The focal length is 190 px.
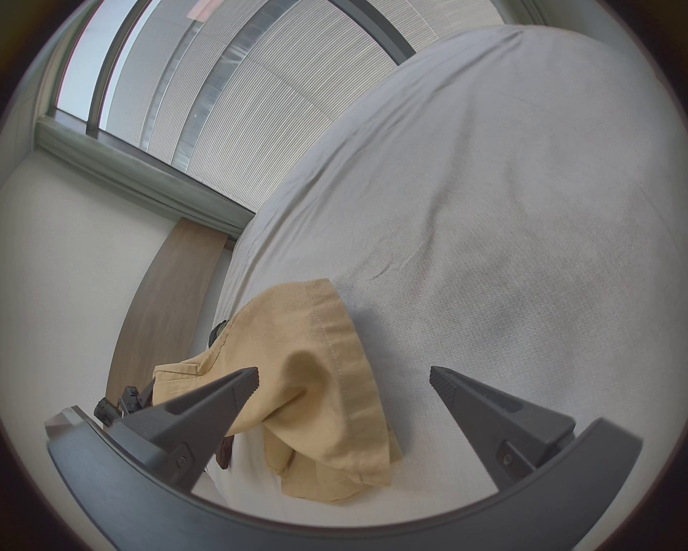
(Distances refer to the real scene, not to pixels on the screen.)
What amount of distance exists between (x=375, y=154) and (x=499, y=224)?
275mm

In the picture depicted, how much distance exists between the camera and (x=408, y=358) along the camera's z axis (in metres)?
0.14

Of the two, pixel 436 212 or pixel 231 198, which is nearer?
pixel 436 212

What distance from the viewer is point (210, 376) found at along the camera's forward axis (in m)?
0.23

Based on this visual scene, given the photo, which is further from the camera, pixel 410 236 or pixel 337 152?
pixel 337 152

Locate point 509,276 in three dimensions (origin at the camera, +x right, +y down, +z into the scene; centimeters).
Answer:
(11.8, 0.0, 10.5)

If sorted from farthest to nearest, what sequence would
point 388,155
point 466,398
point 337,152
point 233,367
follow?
point 337,152
point 388,155
point 233,367
point 466,398

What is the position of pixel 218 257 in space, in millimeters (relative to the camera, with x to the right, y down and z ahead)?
(-864, -125, 1135)

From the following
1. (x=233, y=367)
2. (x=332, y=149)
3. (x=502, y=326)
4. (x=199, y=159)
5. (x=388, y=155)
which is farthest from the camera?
(x=199, y=159)

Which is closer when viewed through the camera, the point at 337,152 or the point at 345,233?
the point at 345,233

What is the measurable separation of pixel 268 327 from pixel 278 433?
9.0cm

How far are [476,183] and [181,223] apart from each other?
159.4 centimetres

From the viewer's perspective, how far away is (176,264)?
35.78 inches

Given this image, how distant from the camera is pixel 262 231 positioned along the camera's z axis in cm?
74.0

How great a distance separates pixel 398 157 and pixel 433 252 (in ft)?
0.61

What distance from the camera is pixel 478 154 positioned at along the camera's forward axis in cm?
15.2

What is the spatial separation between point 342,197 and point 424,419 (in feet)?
1.13

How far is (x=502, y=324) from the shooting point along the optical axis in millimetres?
99

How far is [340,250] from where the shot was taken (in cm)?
26.8

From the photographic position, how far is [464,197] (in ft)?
0.50

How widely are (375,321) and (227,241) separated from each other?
1448 millimetres

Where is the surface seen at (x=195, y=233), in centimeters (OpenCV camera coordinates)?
(-105.4, -30.0, 109.1)

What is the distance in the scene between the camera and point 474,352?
0.351ft
